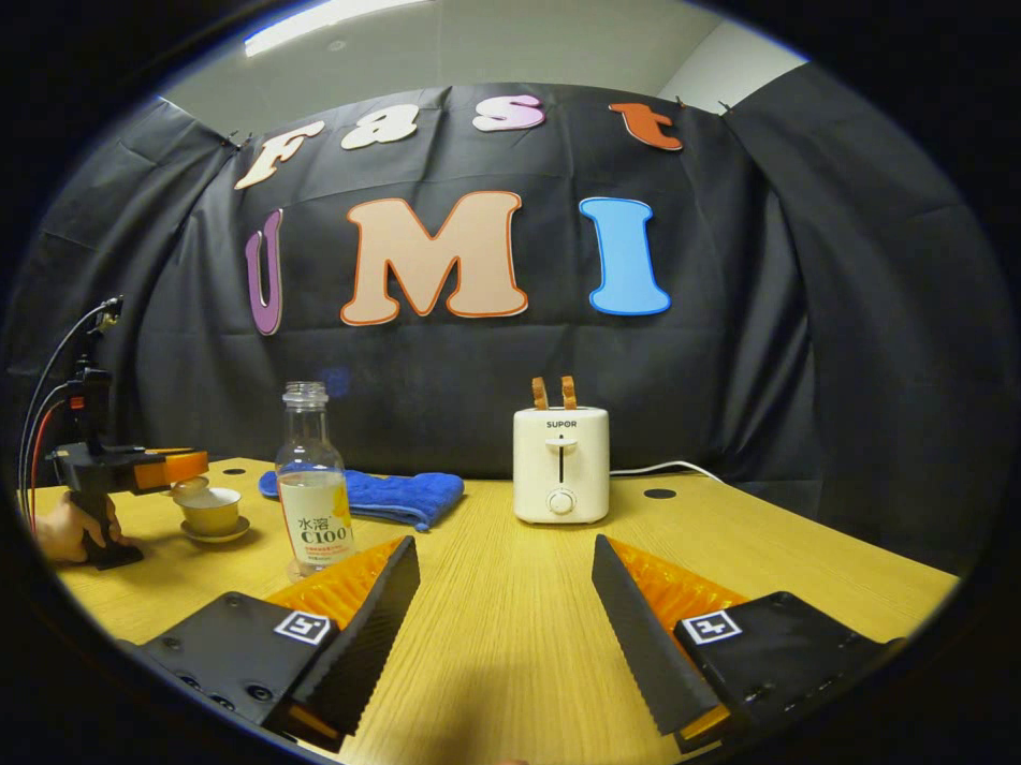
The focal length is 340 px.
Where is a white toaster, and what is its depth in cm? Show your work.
Position in the image: (560, 443)
Edge pixels: (513, 465), (609, 465)
Size in pixels = 609 - 513 = 96 px
Real size ≈ 12.1 cm
Distance from the camera = focal length * real size / size in pixels = 340 * 12.1 / 96 = 42.9 cm
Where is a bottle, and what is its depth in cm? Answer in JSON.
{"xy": [312, 495], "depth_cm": 23.1}
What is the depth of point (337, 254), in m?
0.632
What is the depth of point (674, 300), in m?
0.611
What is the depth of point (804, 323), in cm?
58.4
